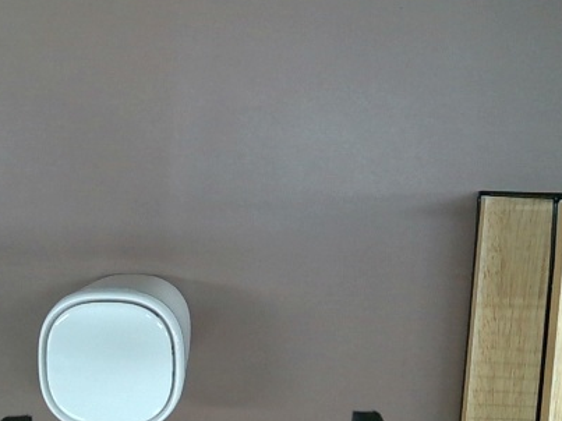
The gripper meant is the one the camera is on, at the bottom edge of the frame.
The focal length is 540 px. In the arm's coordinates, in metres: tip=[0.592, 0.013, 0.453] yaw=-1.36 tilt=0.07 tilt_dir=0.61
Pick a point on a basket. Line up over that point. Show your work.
Basket: pixel (561, 364)
Spot straight below the gripper: (236, 244)
Gap right in the picture ≈ 0.265 m
Gap up in the picture ≈ -0.083 m
Picture right, in the arm's axes = (cos(yaw), sin(yaw)) = (cos(-1.36), sin(-1.36)) = (0.209, -0.978)
Picture up, in the arm's axes = (-sin(yaw), cos(yaw)) = (0.978, 0.209)
Move = gap right × picture right + gap up × picture up = 0.265 × (0.209, -0.978) + (-0.083) × (0.978, 0.209) = (-0.026, -0.277) m
New position = tip + move = (0.592, 0.013) + (-0.026, -0.277) = (0.566, -0.264) m
Length of the move = √((-0.026)² + (-0.277)²) = 0.278 m
Lined up before the move (within 0.02 m)? 0.278 ≥ 0.02, so no
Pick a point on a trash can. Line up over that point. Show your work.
Trash can: pixel (115, 353)
Spot straight below the gripper: (236, 244)
Gap right in the picture ≈ -0.109 m
Gap up in the picture ≈ -0.083 m
Picture right, in the arm's axes = (cos(yaw), sin(yaw)) = (cos(-1.36), sin(-1.36)) = (0.209, -0.978)
Picture up, in the arm's axes = (-sin(yaw), cos(yaw)) = (0.978, 0.209)
Move = gap right × picture right + gap up × picture up = -0.109 × (0.209, -0.978) + (-0.083) × (0.978, 0.209) = (-0.104, 0.089) m
New position = tip + move = (0.592, 0.013) + (-0.104, 0.089) = (0.488, 0.102) m
Length of the move = √((-0.104)² + 0.089²) = 0.137 m
Lined up before the move (within 0.02 m)? 0.137 ≥ 0.02, so no
